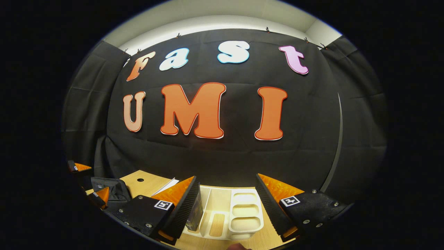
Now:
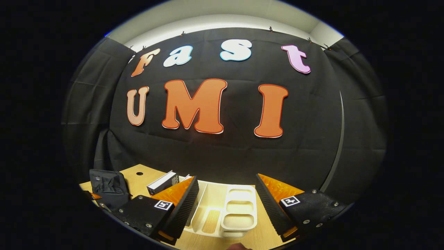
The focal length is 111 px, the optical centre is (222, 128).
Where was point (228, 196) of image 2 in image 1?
[232, 200]
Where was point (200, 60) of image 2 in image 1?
[197, 63]
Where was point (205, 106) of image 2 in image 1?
[204, 110]
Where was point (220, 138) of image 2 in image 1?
[220, 142]
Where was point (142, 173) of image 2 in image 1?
[143, 180]
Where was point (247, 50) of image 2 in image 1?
[245, 52]
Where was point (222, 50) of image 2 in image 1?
[219, 52]
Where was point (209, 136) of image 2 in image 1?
[209, 141]
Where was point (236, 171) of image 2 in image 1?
[237, 174]
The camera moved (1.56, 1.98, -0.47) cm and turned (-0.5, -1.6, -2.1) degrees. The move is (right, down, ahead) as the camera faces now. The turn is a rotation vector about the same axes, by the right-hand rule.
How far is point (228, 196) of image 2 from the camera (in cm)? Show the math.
In image 1: (232, 200)
Lens distortion: too large to triangulate
Estimated depth ≈ 30.0 cm
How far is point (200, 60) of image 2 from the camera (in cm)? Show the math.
In image 1: (197, 63)
Lens distortion: too large to triangulate
Estimated depth ≈ 52.1 cm
